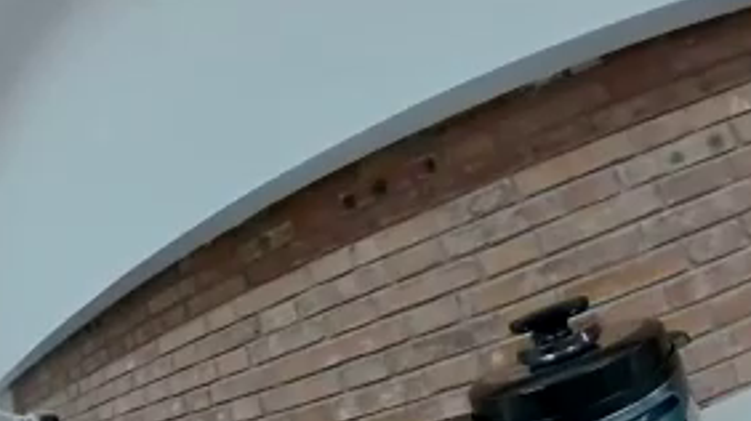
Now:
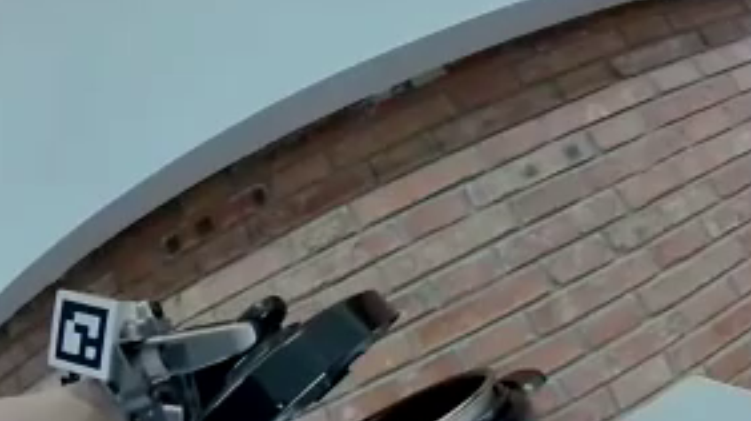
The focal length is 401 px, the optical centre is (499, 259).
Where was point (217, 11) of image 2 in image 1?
[395, 0]
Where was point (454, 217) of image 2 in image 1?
[605, 194]
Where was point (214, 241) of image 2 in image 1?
[388, 201]
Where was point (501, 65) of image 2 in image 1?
[653, 57]
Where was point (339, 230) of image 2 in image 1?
[501, 199]
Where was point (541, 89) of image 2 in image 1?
[690, 81]
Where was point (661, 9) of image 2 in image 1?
out of view
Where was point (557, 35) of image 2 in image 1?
[705, 31]
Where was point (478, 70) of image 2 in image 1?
[631, 61]
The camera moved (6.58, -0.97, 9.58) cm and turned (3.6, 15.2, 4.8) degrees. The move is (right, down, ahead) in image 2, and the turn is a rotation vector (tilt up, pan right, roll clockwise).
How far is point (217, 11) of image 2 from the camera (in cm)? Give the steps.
Same point in image 1: (395, 0)
Lens distortion: too large to triangulate
Depth by eye ≈ 53.8 cm
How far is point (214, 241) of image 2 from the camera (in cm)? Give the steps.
Same point in image 1: (388, 201)
Lens distortion: too large to triangulate
Depth by eye ≈ 62.8 cm
